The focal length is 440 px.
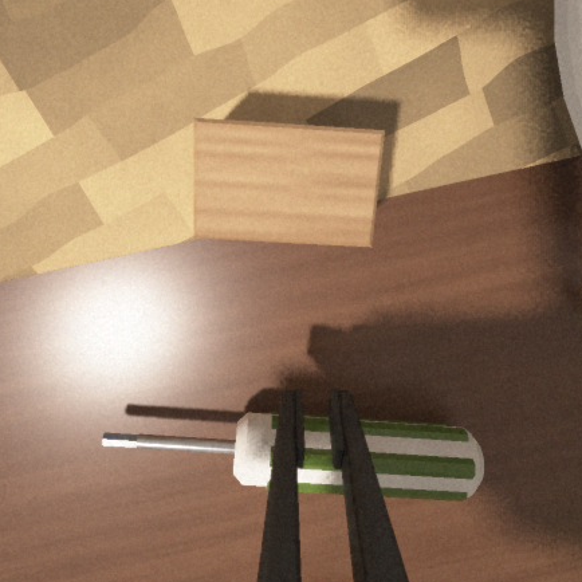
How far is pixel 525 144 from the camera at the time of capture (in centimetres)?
12.8

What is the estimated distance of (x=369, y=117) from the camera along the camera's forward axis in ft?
0.40

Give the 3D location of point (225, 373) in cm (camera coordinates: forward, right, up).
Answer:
(13.7, -2.1, -2.6)

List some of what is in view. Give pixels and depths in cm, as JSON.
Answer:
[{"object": "block", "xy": [286, 183], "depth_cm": 9.5}, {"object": "screwdriver", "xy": [392, 449], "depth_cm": 12.6}]

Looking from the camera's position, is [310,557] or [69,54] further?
[310,557]

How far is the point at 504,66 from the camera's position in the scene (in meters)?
0.12

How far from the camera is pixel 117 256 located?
127 mm

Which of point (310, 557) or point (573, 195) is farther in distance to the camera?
point (310, 557)

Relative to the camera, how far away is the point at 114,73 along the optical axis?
0.381ft

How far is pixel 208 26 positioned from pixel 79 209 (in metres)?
0.06

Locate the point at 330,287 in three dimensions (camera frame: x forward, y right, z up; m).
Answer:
(0.133, 0.012, 0.001)

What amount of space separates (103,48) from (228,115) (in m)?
0.04

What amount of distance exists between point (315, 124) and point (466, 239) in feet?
0.18

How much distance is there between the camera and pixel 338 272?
5.21 inches

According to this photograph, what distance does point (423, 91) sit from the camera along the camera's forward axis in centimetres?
12.3

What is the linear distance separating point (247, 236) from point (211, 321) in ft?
0.14

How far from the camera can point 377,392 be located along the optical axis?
0.467ft
